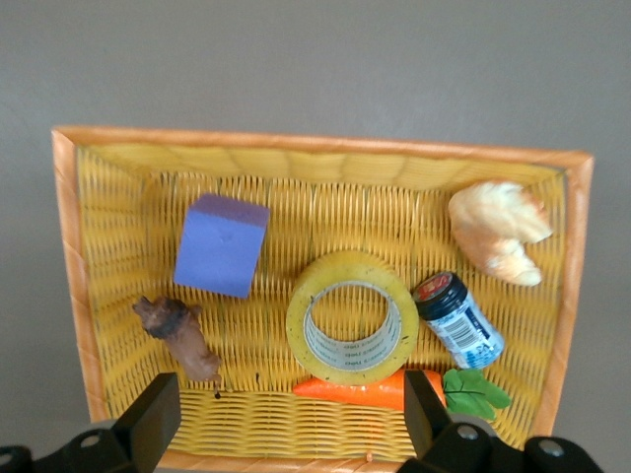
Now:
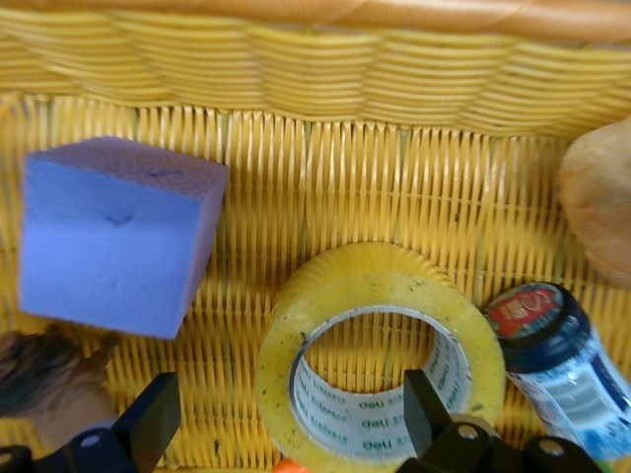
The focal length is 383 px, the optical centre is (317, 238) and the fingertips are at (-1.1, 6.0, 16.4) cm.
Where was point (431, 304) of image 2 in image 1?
[377, 280]
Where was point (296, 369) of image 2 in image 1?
[308, 316]
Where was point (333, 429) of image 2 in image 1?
[328, 355]
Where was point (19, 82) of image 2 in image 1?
[162, 166]
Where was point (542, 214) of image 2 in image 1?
[446, 233]
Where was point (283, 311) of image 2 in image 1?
[301, 285]
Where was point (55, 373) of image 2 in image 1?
[183, 318]
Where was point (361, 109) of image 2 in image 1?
[341, 178]
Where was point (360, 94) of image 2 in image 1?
[340, 172]
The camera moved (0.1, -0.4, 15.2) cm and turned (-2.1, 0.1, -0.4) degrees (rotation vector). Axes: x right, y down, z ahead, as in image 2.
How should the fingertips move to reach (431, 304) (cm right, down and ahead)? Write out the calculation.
Match in image 1: (377, 280)
Lens distortion: small
Without the rotation = (377, 280) rotated by (2.1, -0.1, 0.4) degrees = (376, 266)
Disparity in x = 376 − 431 = -55 px
Pixels from centre = 376 − 317 = 59 px
Depth = (focal length × move right − pixels from centre × move ahead) / disparity = (383 × 0.1 − 59 × 15.2) / (-55) = (38.3 − 896.8) / (-55) = -858.5 / (-55) = 15.6 cm
Right of the camera = (x − centre x) × depth / focal length = (431 − 317) × 15.6 / 383 = 4.6 cm
Down from the camera = (y − centre y) × depth / focal length = (304 − 238) × 15.6 / 383 = 2.7 cm
Offset = (right, down, depth) − fingertips = (4.6, 2.7, 15.6) − (-1.1, 6.0, 16.4) = (5.7, -3.3, -0.8) cm
Between the fingers? no
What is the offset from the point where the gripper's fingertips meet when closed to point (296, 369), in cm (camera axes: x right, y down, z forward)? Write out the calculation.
Match in image 1: (308, 316)
Lens distortion: small
Without the rotation = (308, 316) rotated by (2.1, -0.1, 0.4) degrees = (307, 301)
Disparity in y = 301 − 369 = -68 px
Pixels from centre = 301 − 238 = 63 px
Depth = (focal length × move down − pixels from centre × move ahead) / disparity = (383 × (-0.4) − 63 × 15.2) / (-68) = (-153.2 − 957.6) / (-68) = -1110.8 / (-68) = 16.3 cm
Right of the camera = (x − centre x) × depth / focal length = (296 − 317) × 16.3 / 383 = -0.9 cm
Down from the camera = (y − centre y) × depth / focal length = (369 − 238) × 16.3 / 383 = 5.6 cm
Offset = (right, down, depth) − fingertips = (-0.9, 5.6, 16.3) − (-1.1, 6.0, 16.4) = (0.2, -0.4, -0.1) cm
Between the fingers? yes
